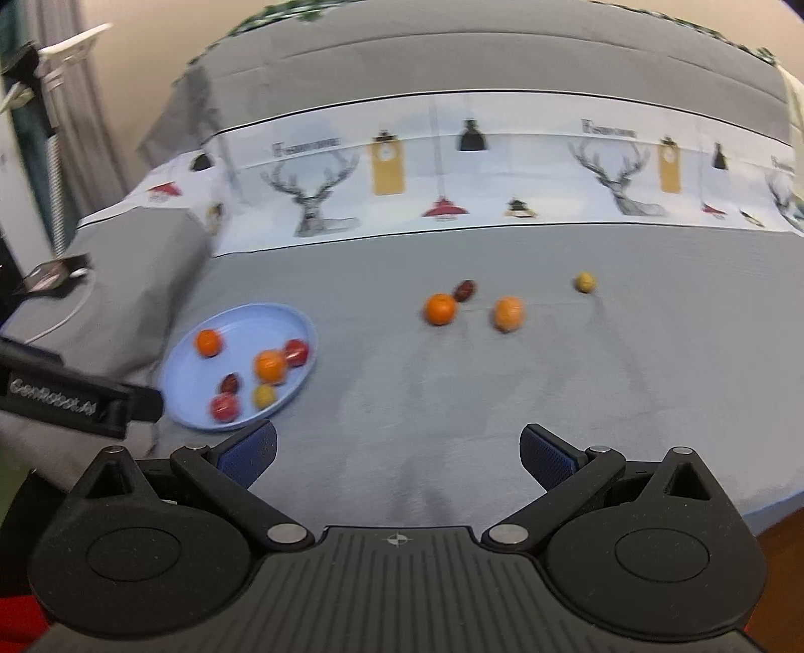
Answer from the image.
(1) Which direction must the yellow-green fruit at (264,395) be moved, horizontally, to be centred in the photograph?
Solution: right
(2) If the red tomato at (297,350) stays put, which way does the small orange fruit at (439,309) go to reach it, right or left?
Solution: left
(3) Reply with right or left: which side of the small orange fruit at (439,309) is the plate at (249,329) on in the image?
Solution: left
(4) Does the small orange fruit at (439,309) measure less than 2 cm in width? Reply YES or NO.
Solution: NO
